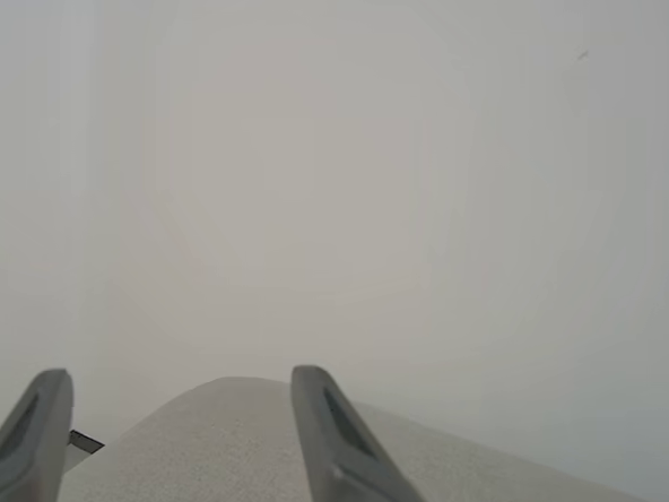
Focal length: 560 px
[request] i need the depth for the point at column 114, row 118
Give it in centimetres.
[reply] 68.0
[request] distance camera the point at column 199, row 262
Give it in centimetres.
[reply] 71.0
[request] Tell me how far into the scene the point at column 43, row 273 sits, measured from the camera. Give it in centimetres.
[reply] 72.1
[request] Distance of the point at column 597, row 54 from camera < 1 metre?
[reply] yes
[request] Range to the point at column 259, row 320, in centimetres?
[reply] 71.1
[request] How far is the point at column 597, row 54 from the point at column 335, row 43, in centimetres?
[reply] 22.9
